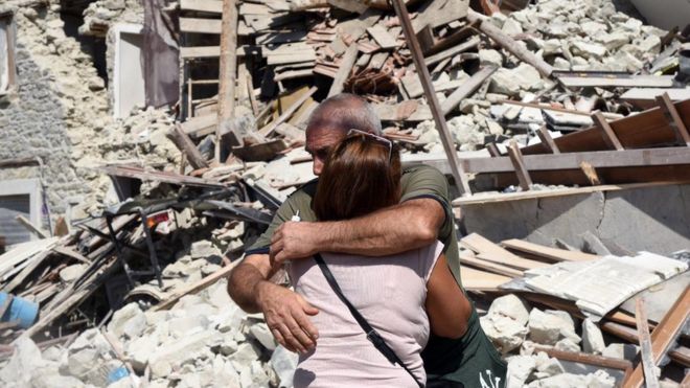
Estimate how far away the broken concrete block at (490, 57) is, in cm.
959.4
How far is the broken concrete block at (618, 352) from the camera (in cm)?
402.0
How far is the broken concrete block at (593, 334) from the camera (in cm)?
411.3
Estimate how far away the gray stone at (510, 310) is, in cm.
448.4
